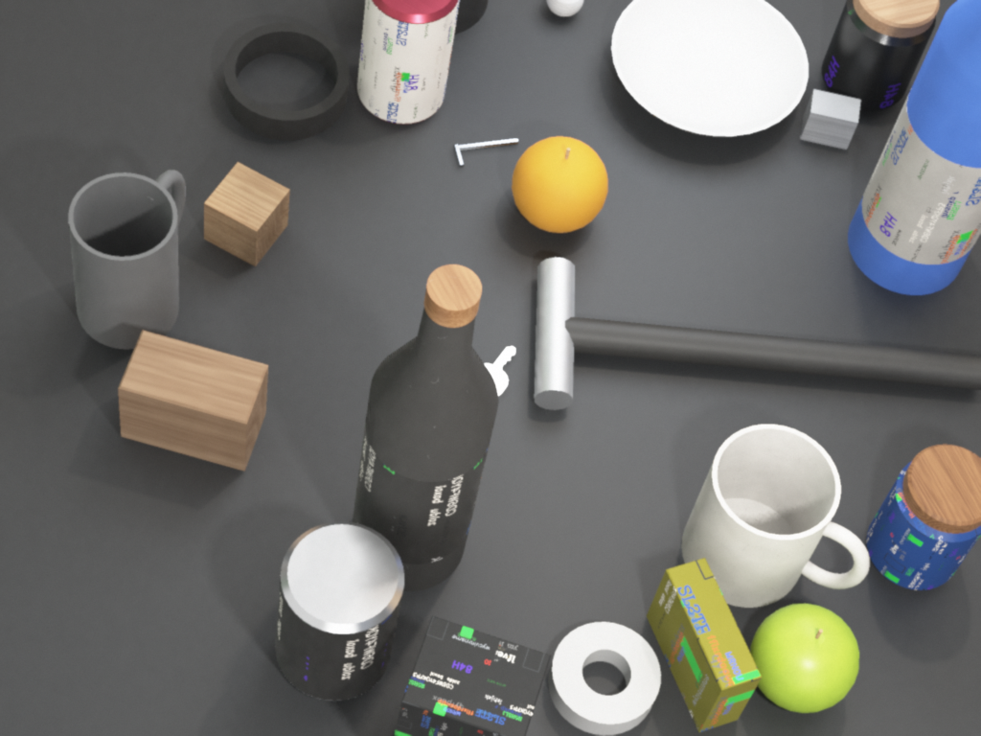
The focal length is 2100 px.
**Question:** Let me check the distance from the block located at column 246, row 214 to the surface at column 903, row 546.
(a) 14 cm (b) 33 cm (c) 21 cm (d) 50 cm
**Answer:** (d) 50 cm

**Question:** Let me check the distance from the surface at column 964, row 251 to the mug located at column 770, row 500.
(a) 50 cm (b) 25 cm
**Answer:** (b) 25 cm

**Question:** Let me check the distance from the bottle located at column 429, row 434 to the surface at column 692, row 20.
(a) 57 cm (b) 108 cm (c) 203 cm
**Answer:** (a) 57 cm

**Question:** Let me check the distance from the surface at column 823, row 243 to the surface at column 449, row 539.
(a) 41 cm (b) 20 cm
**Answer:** (a) 41 cm

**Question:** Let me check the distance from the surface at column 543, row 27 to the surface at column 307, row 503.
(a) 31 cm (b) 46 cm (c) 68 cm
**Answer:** (b) 46 cm

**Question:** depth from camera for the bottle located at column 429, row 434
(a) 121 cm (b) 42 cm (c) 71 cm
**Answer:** (a) 121 cm

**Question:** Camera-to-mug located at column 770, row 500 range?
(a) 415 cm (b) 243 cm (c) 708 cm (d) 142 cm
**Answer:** (d) 142 cm

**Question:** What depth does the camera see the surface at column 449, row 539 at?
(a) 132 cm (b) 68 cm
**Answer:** (a) 132 cm

